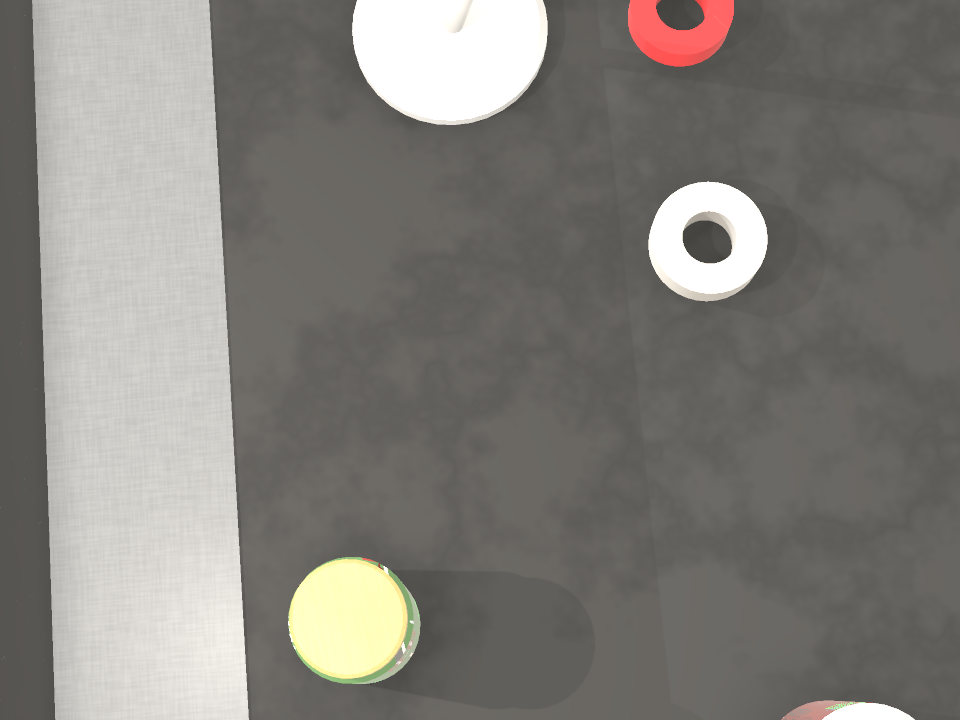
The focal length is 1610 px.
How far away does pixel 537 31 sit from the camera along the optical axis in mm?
976

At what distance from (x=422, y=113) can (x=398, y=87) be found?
0.021 metres

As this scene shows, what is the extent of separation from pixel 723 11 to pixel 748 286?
0.168m

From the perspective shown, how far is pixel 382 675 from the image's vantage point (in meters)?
0.839

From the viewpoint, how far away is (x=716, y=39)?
0.973 meters

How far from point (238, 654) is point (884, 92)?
0.979 m

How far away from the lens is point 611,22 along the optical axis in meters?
0.996

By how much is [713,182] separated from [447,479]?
0.773ft

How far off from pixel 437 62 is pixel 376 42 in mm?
39

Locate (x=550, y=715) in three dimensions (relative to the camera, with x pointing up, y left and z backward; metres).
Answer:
(-0.201, -0.040, -0.914)

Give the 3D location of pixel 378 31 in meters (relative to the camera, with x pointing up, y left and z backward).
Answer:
(0.199, 0.061, -0.976)

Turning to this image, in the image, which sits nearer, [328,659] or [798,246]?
[328,659]

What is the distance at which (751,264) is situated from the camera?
945 mm

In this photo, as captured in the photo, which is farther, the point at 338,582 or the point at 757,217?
the point at 757,217

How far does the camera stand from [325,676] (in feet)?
2.710

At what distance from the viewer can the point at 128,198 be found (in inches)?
70.17

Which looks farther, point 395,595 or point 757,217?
point 757,217

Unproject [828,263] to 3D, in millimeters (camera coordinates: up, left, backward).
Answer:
(58, -208, -965)

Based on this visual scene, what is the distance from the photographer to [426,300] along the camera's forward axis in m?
0.961

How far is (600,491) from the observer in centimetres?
93.9

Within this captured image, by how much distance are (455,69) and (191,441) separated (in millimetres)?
854
